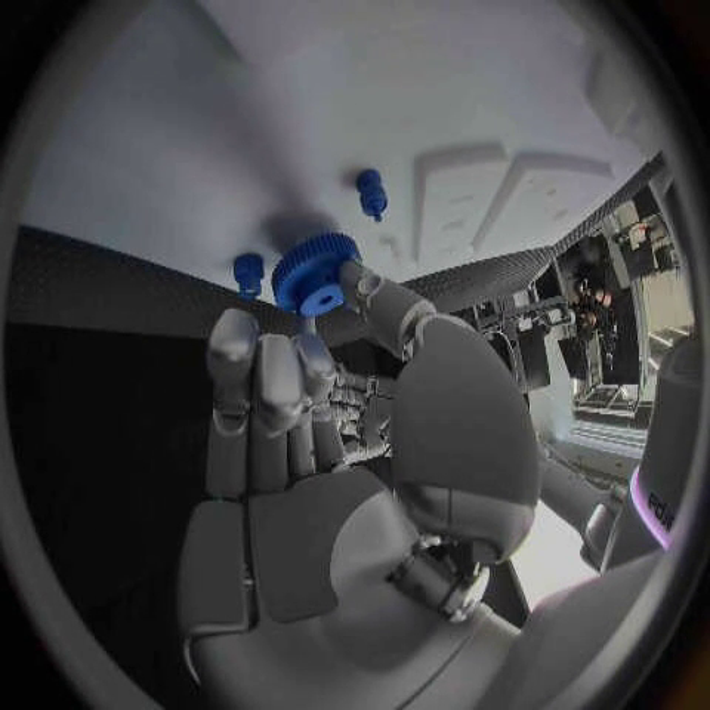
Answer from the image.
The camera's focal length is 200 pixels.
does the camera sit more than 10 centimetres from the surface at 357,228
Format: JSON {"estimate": true}
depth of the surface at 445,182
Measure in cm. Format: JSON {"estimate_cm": 8.6}
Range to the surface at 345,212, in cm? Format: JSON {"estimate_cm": 11.0}
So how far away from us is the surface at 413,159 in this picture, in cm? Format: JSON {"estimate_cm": 7.9}
